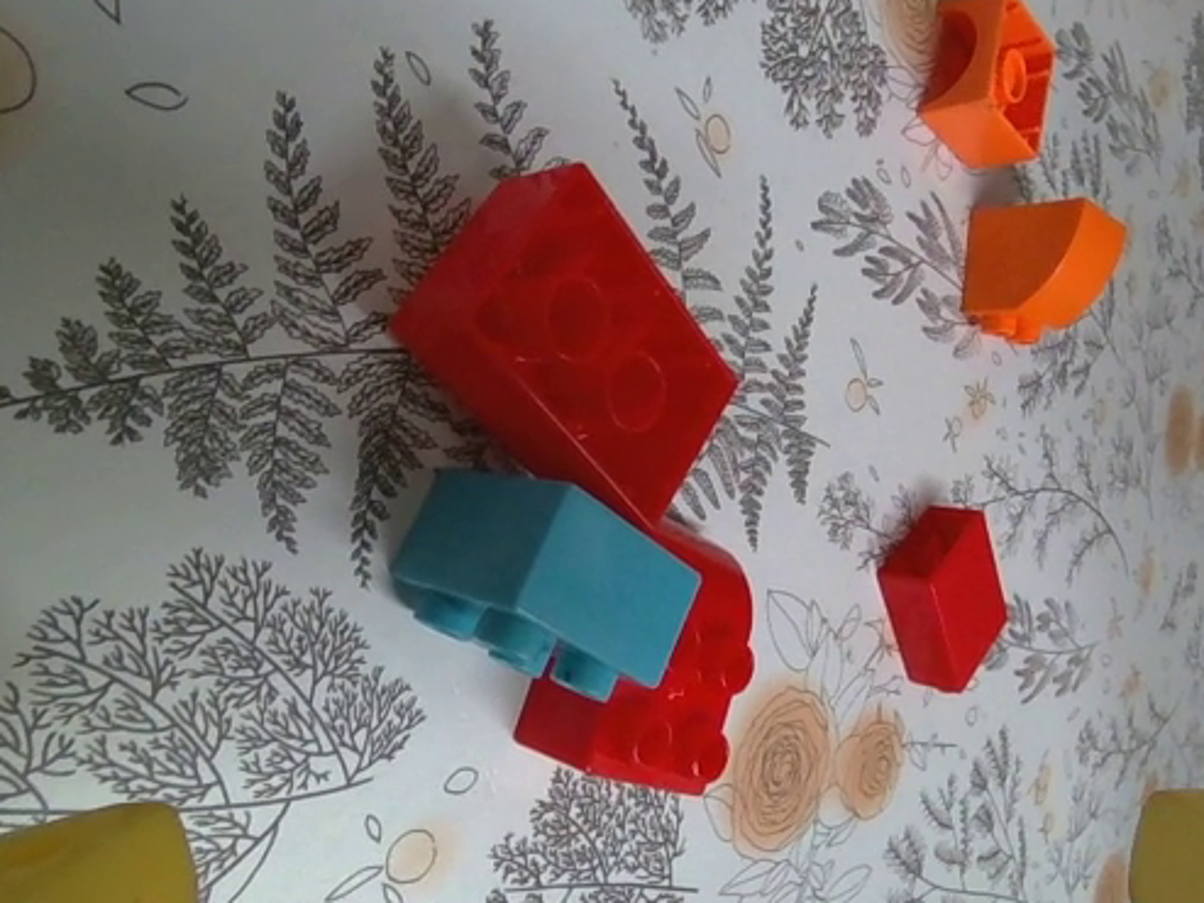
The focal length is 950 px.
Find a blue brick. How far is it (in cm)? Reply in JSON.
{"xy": [550, 584], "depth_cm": 12.7}
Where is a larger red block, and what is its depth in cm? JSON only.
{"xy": [562, 357], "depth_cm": 13.7}
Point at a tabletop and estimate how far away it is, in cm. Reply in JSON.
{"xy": [147, 711], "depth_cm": 12.1}
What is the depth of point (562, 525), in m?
0.127
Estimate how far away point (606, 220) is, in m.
0.138
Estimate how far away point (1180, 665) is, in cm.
44.3
